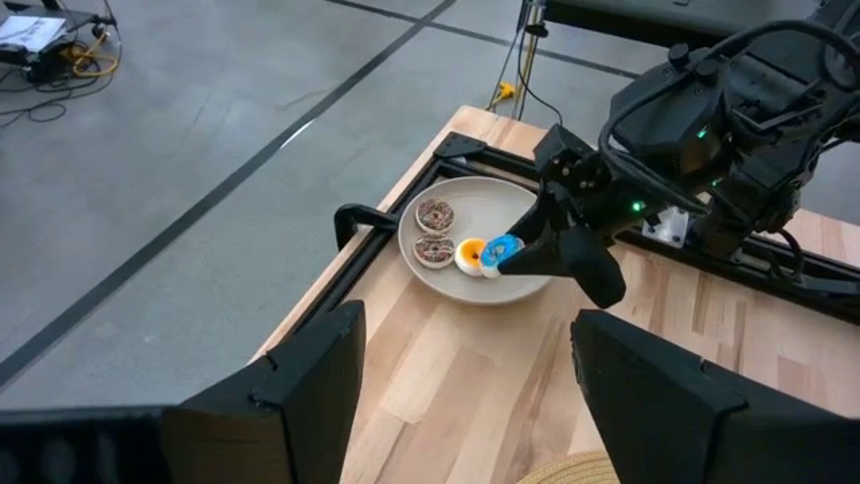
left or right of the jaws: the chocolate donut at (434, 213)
Left.
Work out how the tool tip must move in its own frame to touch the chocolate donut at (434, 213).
Left: 1.1 cm, down: 9.3 cm, forward: 43.3 cm.
